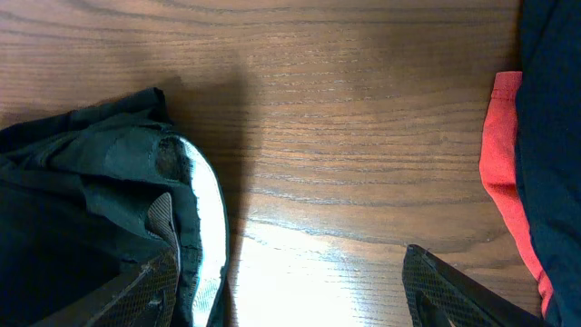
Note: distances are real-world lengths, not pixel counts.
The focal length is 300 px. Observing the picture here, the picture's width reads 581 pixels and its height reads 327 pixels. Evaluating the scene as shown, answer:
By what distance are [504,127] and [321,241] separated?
158mm

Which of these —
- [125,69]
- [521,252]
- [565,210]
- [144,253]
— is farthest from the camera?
[125,69]

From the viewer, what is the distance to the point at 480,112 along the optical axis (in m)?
0.220

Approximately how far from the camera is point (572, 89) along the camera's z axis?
178mm

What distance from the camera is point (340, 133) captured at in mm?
242

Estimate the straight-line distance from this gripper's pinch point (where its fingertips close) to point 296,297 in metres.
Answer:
0.178

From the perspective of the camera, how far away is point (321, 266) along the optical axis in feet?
0.812

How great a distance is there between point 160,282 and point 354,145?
7.37 inches

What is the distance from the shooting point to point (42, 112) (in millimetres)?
306

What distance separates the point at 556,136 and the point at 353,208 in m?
0.138

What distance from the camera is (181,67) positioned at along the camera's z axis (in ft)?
0.888

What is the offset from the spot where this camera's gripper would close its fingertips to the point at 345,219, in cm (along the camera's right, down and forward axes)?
(4.8, 1.2, 14.8)

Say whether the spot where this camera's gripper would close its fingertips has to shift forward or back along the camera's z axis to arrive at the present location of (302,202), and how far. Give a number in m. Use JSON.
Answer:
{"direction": "forward", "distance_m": 0.155}

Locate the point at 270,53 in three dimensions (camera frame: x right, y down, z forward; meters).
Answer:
(-0.015, -0.094, 0.253)

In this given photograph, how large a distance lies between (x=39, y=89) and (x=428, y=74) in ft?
1.240

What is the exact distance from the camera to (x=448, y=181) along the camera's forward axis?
0.225 metres

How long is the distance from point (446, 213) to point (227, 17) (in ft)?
0.805

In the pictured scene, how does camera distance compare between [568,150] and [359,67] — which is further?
[359,67]

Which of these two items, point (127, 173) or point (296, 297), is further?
point (296, 297)

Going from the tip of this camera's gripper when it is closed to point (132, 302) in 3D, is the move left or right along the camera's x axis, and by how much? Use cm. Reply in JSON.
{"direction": "left", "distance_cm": 3.7}

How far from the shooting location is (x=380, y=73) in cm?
23.4

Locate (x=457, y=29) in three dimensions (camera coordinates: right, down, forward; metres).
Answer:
(0.128, -0.101, 0.222)

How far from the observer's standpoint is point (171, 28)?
0.892 feet

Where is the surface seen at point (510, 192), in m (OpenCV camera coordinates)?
(0.159, 0.021, 0.208)

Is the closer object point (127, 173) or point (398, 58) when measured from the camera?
point (127, 173)

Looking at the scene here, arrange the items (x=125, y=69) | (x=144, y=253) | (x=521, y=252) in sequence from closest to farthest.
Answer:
(x=521, y=252), (x=144, y=253), (x=125, y=69)

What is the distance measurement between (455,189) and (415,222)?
0.039 metres
